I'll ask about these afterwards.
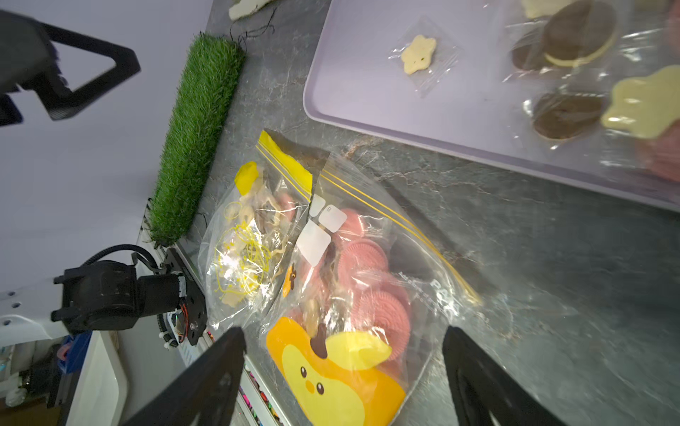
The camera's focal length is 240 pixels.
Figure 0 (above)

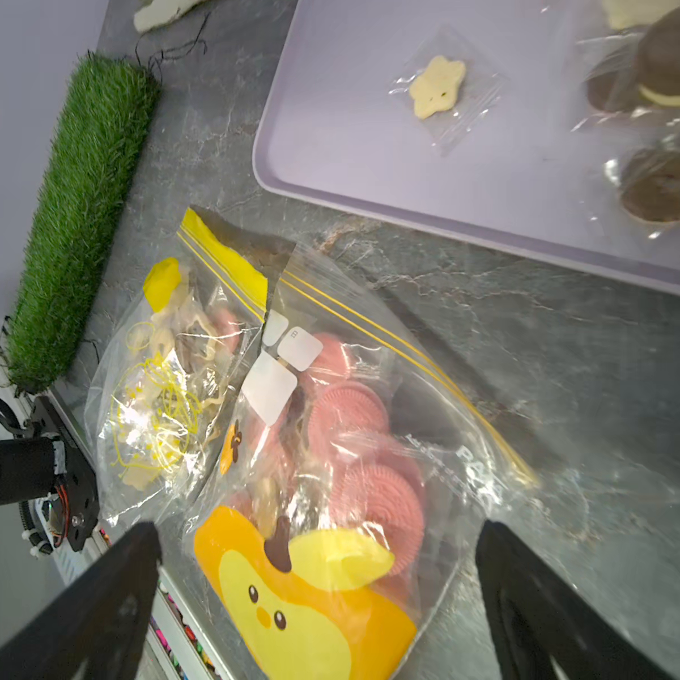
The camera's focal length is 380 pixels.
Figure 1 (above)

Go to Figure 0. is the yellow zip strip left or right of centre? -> right
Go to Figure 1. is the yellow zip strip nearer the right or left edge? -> right
